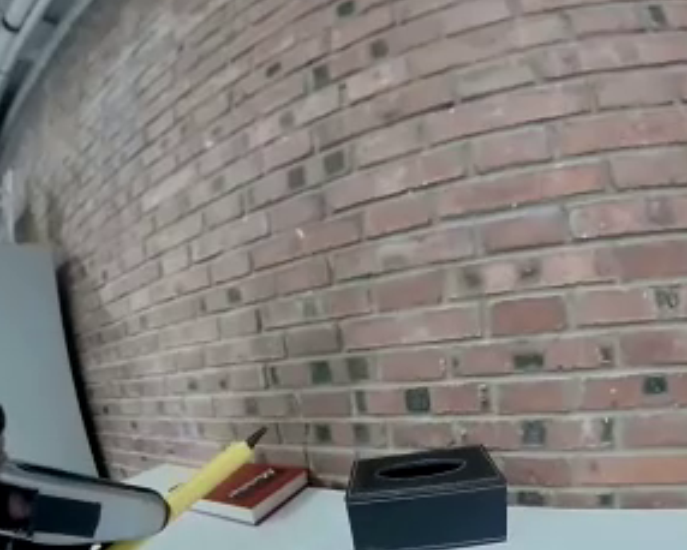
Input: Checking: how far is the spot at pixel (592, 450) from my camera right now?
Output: 39.6 centimetres
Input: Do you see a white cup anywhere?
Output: no
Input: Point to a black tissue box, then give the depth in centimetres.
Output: (428, 498), 36.2 centimetres
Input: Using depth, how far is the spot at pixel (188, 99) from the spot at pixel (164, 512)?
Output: 87.7 centimetres
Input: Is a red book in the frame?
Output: yes
